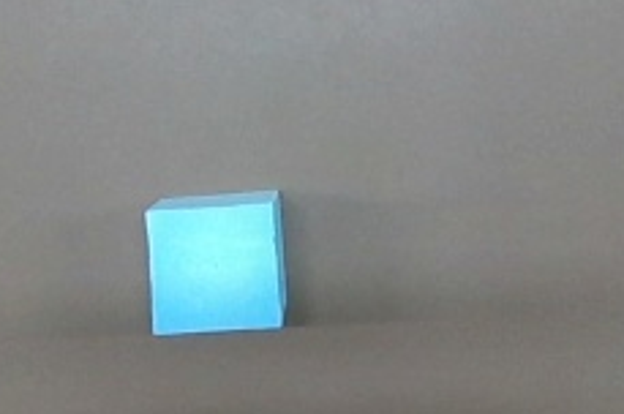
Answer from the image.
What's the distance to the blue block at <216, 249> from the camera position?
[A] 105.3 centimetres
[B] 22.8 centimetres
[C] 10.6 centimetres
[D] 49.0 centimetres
D
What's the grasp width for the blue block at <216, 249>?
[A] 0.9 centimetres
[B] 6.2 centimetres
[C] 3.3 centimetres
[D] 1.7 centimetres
B
